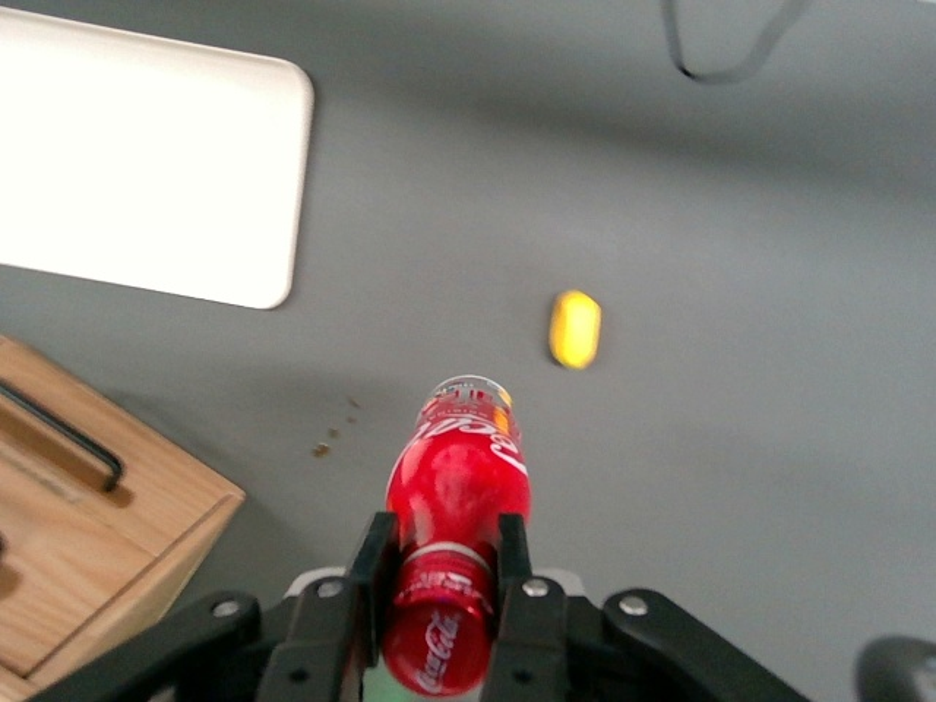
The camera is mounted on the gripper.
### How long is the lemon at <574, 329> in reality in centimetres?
8.4 centimetres

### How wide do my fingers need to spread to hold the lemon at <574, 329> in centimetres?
5.8 centimetres

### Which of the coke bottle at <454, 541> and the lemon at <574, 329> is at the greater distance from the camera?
the lemon

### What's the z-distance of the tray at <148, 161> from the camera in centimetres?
61.7 centimetres

